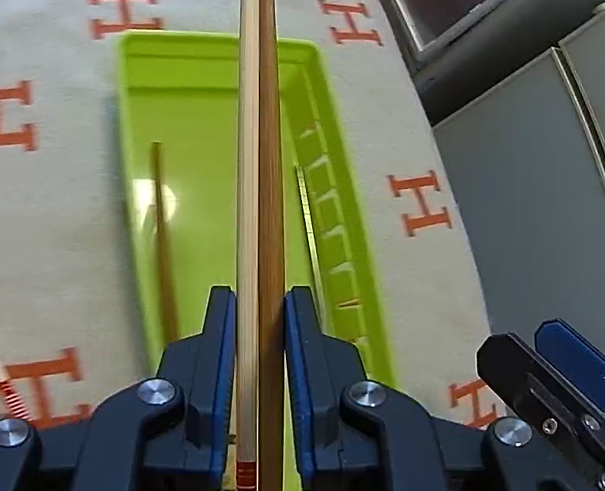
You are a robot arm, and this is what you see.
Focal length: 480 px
<question>Find the distance between the surface at x=437, y=123 and the camera. I need it in centimetres.</question>
<answer>83.6</answer>
<question>What's the z-distance of the surface at x=52, y=47 from the camera in centimetres?</question>
<answer>23.4</answer>
<question>I need the actual distance from the surface at x=8, y=398 to the surface at x=437, y=123, not the on-screen one. I need it in centimetres.</question>
<answer>81.3</answer>
<question>If you stretched a string from the surface at x=52, y=47 straight to the surface at x=111, y=349, how long would it be in centimetres?</question>
<answer>17.8</answer>
<question>For this image, determine the depth of the surface at x=8, y=398. I need it in centimetres.</question>
<answer>18.9</answer>
